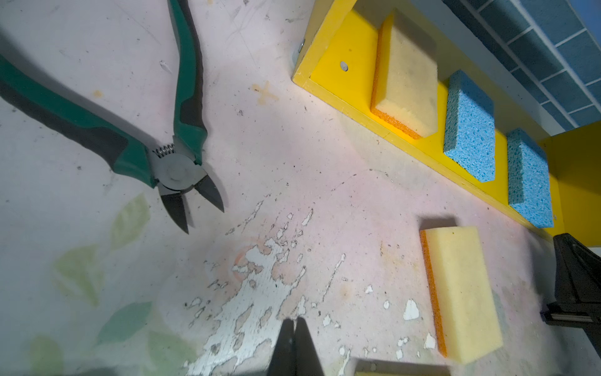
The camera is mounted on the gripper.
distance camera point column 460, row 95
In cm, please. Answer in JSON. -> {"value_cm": 25.8}
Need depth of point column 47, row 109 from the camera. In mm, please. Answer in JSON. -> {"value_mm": 107}
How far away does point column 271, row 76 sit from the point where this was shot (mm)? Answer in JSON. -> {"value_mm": 185}
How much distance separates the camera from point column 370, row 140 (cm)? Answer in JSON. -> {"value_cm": 22.0}
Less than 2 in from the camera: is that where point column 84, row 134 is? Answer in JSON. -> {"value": false}
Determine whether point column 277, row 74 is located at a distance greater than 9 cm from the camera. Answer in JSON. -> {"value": true}
